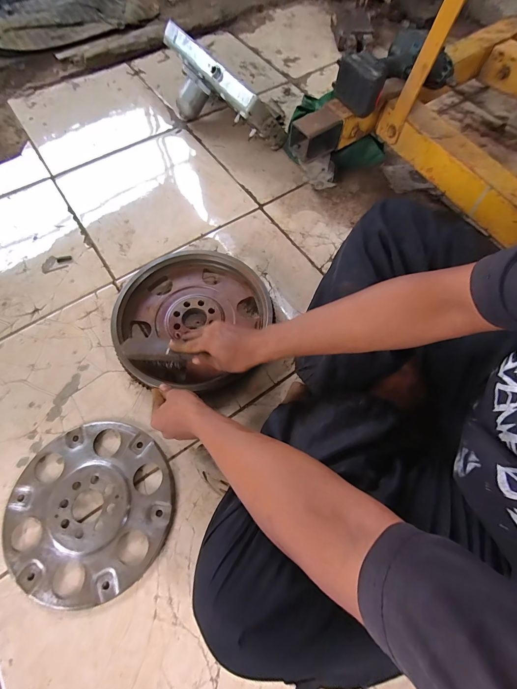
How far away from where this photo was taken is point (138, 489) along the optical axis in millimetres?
506

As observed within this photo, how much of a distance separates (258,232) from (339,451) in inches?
22.19

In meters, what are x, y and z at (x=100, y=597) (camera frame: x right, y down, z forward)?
(-0.235, 0.377, 0.445)

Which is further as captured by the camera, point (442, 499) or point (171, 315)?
point (171, 315)

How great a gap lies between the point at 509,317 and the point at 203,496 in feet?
1.596

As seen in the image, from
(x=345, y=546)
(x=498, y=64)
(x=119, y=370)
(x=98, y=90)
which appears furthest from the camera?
(x=98, y=90)

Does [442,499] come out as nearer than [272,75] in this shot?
Yes

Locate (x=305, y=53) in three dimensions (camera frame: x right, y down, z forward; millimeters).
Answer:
(166, -1018, 1045)

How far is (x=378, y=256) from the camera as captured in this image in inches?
18.08

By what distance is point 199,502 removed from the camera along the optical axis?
1.637 feet

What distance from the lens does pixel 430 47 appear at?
58.7cm

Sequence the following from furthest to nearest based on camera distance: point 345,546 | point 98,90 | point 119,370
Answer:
point 98,90, point 119,370, point 345,546

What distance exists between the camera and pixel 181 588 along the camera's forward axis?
0.461 meters

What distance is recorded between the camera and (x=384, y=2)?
3.617 feet

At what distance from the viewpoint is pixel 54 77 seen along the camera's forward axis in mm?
950

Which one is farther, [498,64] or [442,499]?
[498,64]

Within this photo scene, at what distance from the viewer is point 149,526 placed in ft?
1.571

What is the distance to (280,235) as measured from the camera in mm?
747

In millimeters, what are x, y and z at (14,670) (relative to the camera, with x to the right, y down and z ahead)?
(-337, 451, 413)

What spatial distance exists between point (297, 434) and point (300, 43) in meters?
1.354

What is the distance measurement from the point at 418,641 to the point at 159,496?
427 millimetres

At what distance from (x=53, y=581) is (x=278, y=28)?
1.685 m

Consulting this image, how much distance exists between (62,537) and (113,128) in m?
1.018
